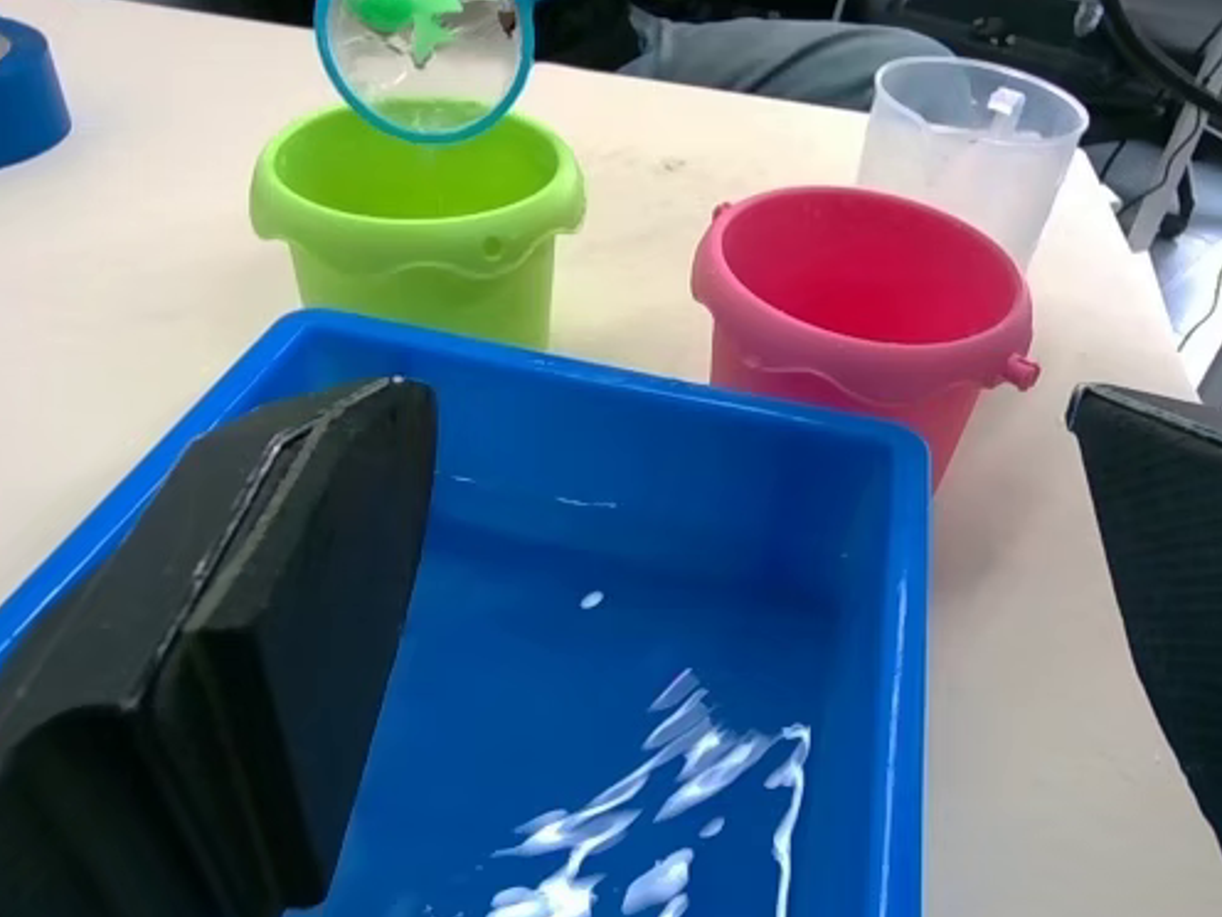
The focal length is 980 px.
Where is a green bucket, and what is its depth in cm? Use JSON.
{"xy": [429, 235], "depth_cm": 32.4}
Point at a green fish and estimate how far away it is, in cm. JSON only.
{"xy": [385, 6], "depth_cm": 33.4}
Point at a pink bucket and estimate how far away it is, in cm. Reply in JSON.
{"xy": [863, 301], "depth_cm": 39.1}
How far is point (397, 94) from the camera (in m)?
0.35
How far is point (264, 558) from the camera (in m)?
0.06
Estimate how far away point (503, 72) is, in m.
0.35
